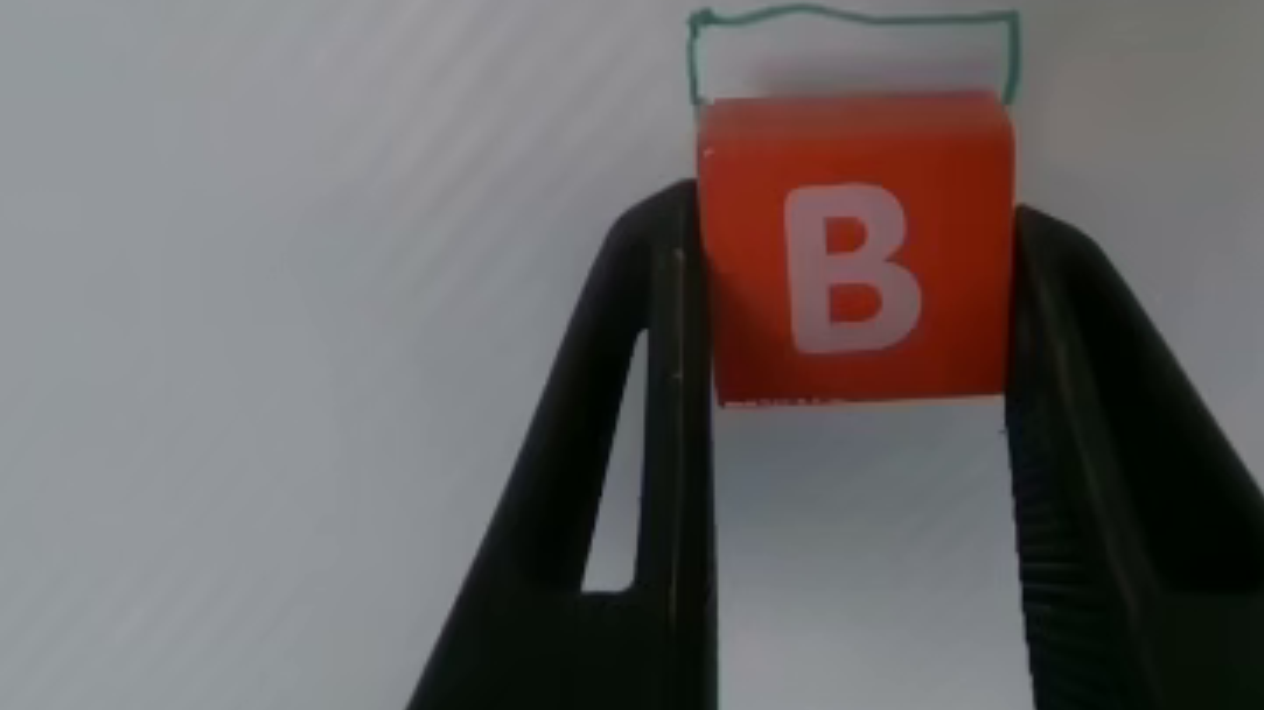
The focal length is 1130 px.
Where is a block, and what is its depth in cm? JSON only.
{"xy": [852, 183], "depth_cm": 10.7}
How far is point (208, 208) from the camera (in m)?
0.144
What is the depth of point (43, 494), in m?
0.162
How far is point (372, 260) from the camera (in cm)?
14.8
